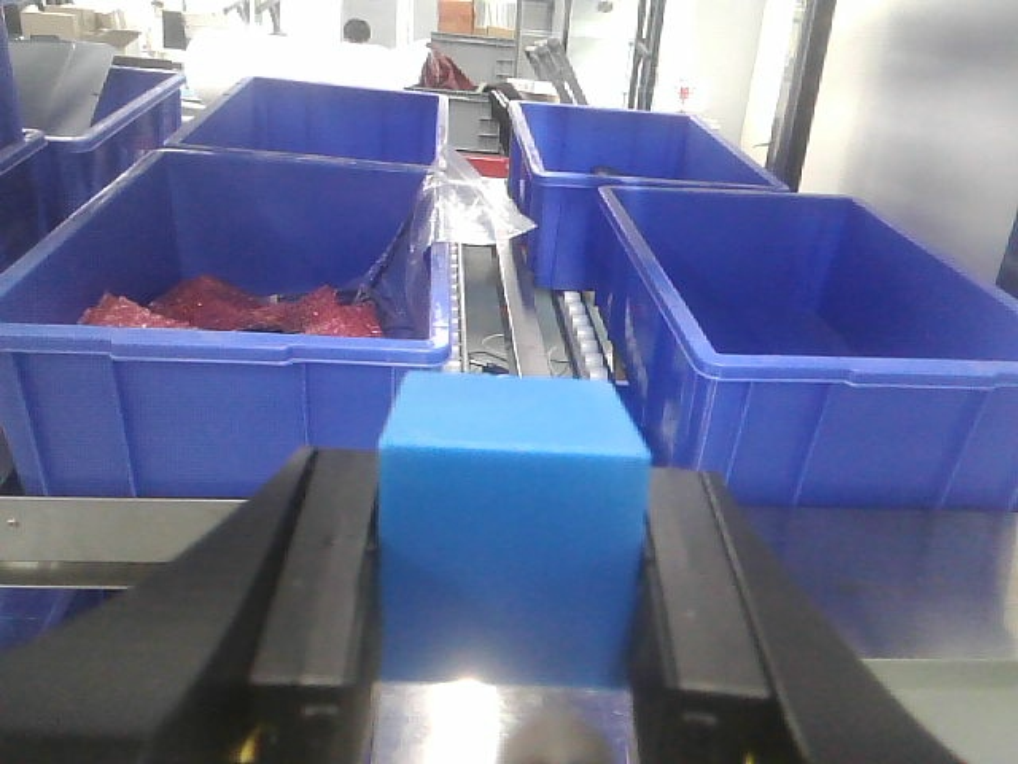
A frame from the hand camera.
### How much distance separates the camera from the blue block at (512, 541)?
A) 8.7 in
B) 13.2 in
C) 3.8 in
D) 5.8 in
C)

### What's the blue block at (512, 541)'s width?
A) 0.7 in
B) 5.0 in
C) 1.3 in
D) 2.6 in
C)

